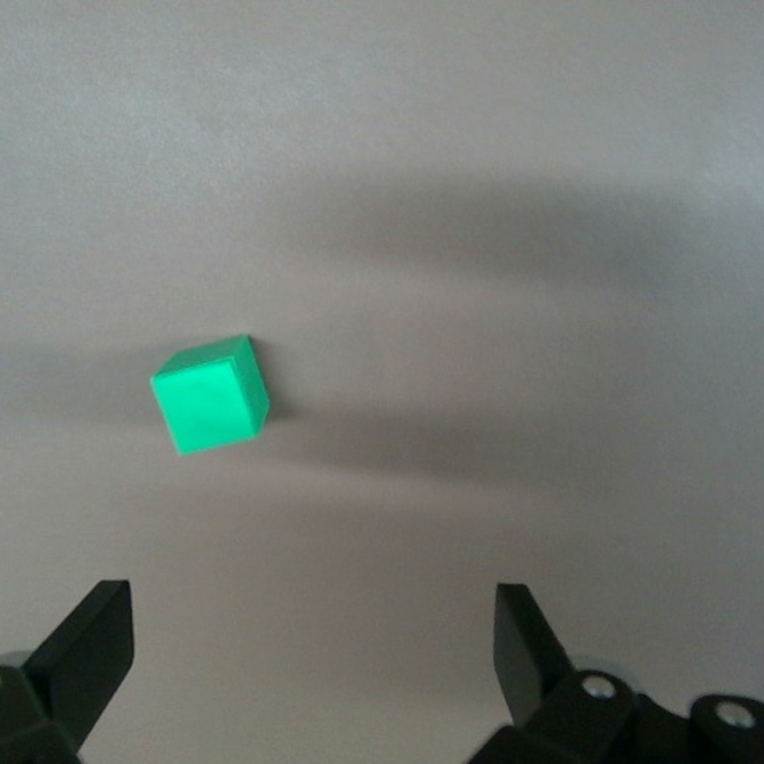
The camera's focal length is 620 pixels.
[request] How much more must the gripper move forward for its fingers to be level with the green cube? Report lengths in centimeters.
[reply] 7.2 cm from the fingertips.
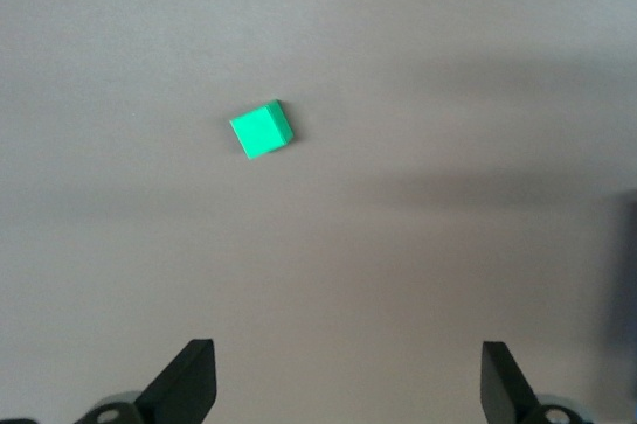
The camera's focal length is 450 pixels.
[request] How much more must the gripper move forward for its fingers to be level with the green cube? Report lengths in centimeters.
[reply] 20.3 cm from the fingertips.
